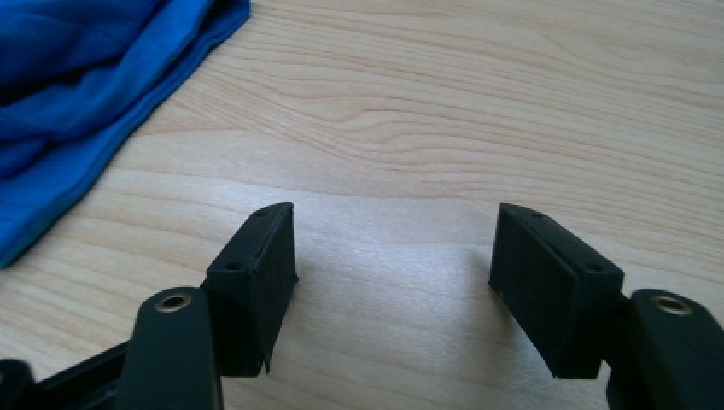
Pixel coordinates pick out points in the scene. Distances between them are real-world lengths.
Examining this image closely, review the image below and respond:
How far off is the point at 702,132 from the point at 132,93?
20.9 cm

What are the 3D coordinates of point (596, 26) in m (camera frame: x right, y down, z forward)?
(0.106, -0.081, 0.166)

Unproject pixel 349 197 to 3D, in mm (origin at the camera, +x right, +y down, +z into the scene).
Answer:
(-4, -2, 120)

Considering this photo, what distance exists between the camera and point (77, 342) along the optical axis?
0.097 m

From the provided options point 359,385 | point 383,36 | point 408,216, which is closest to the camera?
point 359,385

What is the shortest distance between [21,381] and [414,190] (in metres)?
0.099

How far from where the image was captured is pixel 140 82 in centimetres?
13.9

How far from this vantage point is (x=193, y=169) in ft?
0.412

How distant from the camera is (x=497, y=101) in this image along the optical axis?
5.59 inches

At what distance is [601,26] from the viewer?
0.546 feet

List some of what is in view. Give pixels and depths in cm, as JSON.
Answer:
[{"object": "cloth", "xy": [77, 69], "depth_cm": 13.9}]

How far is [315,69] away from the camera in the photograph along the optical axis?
152mm

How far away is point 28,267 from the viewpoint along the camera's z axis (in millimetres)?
108

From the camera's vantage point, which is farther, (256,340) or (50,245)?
(50,245)

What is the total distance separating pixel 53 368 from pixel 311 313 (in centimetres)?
6.6

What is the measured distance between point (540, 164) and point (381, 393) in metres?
0.090

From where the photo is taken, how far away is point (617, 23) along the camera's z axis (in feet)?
0.550

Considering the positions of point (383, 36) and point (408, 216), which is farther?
point (383, 36)
